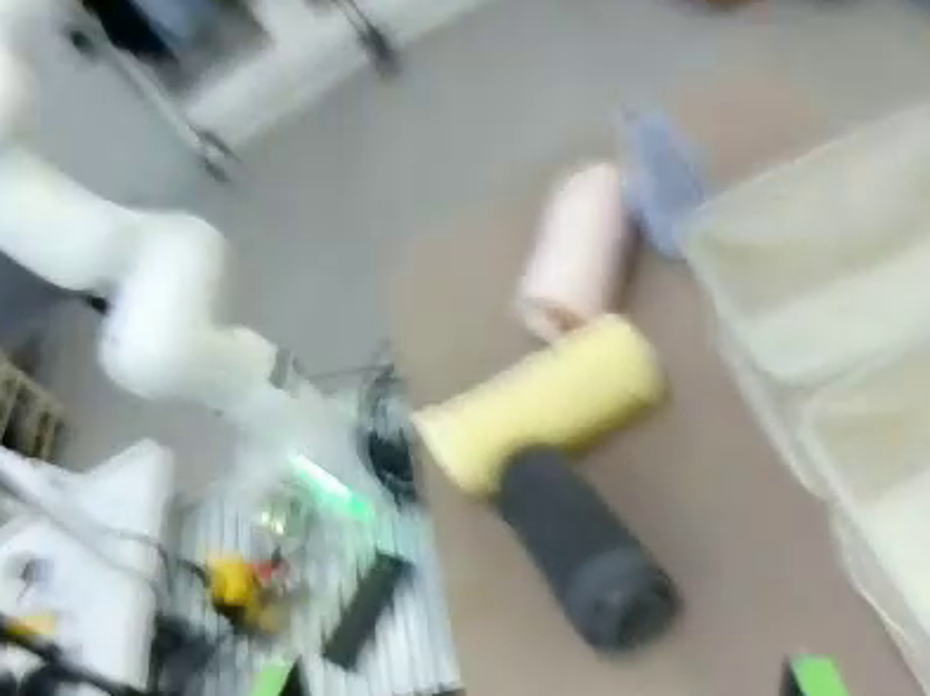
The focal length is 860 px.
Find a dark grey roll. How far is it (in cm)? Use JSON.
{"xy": [607, 581], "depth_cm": 62.0}
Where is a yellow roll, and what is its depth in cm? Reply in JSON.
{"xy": [586, 385], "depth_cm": 76.0}
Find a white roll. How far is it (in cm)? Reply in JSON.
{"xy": [577, 267], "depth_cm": 85.1}
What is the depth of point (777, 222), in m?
0.722
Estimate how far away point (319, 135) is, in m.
3.887
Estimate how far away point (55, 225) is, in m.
0.807
